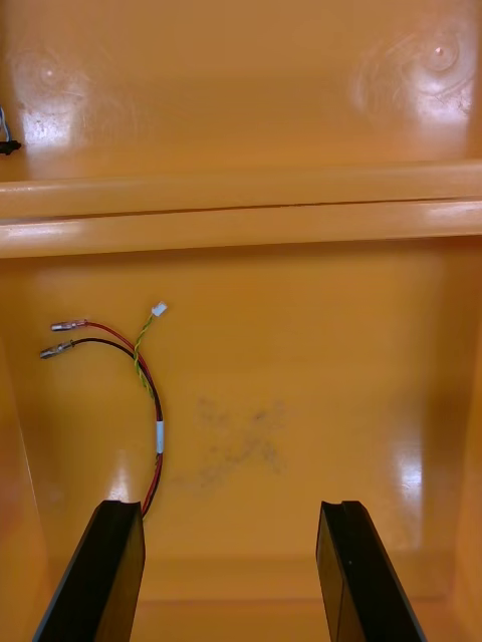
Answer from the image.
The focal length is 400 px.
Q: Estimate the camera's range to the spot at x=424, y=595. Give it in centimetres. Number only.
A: 29.5
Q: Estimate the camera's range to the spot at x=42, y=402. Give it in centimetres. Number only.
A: 26.1
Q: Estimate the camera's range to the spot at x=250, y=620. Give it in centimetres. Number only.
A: 29.1
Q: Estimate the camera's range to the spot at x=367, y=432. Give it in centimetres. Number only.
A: 26.2
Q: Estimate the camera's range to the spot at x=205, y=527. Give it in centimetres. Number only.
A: 28.3
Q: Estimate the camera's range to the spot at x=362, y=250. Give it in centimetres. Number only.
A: 23.2
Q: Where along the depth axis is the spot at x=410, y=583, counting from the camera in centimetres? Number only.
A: 29.3
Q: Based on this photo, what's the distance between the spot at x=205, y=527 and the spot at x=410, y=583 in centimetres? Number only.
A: 16.0
